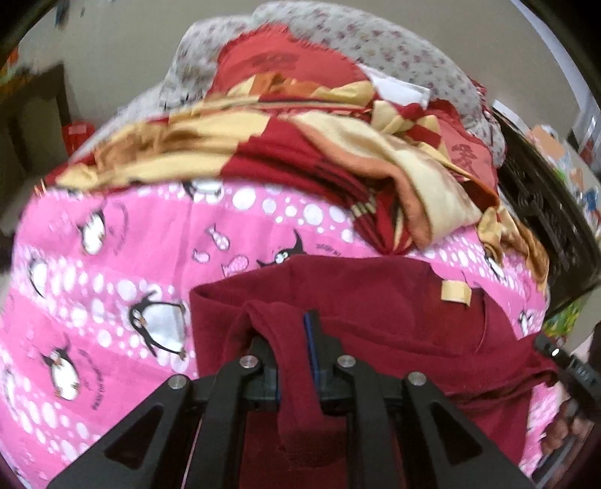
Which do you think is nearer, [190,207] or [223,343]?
[223,343]

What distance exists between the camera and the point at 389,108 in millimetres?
279

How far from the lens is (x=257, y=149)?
0.192 metres

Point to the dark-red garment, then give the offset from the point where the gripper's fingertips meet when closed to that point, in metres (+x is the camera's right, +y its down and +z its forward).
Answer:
(375, 301), offset (0.063, -0.003, 0.029)

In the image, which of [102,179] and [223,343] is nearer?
[223,343]

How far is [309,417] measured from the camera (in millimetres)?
64

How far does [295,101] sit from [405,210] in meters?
0.233

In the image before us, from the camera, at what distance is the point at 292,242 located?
0.183 m

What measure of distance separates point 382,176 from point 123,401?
29.4 centimetres

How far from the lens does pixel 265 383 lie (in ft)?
0.234

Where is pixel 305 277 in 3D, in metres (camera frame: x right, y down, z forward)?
(0.010, 0.013, 0.148)

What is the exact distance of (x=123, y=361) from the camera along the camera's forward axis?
13.1cm

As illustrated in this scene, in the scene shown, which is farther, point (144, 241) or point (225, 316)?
point (144, 241)

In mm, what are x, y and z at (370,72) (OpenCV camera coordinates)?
(227, -518, 463)

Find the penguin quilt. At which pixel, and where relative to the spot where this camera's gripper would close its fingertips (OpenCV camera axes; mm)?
(112, 263), offset (-145, -30, 17)

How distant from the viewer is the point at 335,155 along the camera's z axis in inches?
8.46

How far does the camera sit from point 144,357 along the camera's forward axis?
138 mm

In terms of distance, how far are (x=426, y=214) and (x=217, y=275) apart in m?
0.192

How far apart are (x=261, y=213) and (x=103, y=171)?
21.8cm
